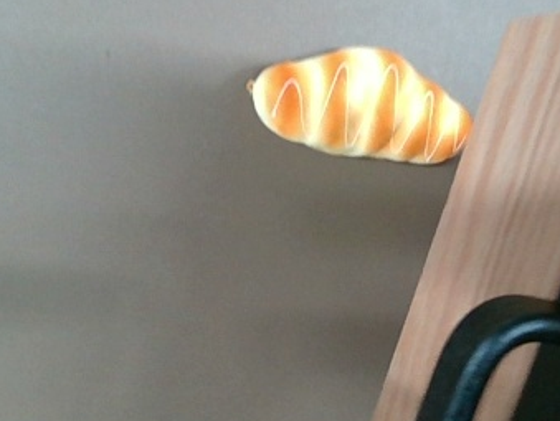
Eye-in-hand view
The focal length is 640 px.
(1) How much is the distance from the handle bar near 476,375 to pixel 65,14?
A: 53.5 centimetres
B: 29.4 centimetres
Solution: B: 29.4 centimetres
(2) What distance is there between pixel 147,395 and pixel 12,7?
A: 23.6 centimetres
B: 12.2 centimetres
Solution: A: 23.6 centimetres
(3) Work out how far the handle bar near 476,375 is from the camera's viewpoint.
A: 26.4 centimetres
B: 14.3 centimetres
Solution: B: 14.3 centimetres
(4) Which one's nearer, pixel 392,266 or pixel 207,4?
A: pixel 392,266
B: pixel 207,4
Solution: B: pixel 207,4
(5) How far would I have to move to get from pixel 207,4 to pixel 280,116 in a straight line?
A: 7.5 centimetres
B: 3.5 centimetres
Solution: A: 7.5 centimetres
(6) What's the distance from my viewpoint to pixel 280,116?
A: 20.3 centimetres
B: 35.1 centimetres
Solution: B: 35.1 centimetres
